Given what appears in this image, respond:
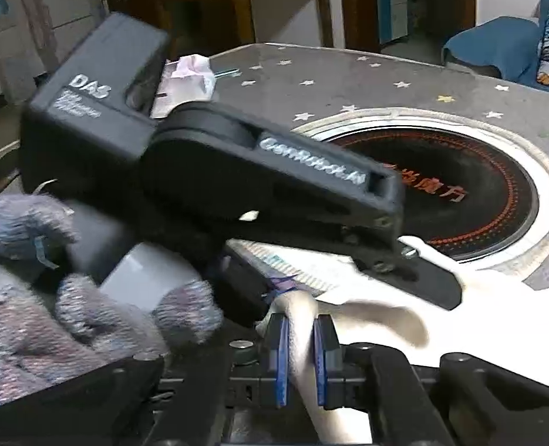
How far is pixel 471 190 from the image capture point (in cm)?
35.5

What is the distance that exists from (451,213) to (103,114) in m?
0.280

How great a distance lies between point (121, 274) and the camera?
0.481 feet

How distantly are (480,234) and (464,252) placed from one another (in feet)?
0.089

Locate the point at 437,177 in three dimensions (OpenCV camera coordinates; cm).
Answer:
(14.9, -4.2, 37.9)

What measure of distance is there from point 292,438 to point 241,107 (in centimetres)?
46.3

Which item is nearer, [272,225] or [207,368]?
[207,368]

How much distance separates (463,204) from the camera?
34.0 cm

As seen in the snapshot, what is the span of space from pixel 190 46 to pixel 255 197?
137.62 inches

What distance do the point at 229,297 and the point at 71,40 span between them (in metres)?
4.311

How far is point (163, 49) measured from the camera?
17.1cm

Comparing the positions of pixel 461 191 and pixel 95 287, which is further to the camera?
pixel 461 191

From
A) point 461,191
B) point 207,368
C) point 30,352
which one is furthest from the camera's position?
point 461,191

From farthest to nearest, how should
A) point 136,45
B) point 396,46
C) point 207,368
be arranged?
point 396,46, point 136,45, point 207,368

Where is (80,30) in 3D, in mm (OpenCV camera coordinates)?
(-1910, -1849, 3655)

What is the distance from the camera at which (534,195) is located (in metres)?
0.334

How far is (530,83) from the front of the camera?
137.8cm

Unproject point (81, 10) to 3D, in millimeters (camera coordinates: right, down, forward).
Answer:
(-1895, -2040, 3590)

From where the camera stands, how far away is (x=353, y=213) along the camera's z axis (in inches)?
5.42

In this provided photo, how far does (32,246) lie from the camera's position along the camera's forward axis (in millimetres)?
121

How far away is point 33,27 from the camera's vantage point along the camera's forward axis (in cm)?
358.6

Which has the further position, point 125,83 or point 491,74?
point 491,74

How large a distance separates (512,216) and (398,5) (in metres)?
3.386
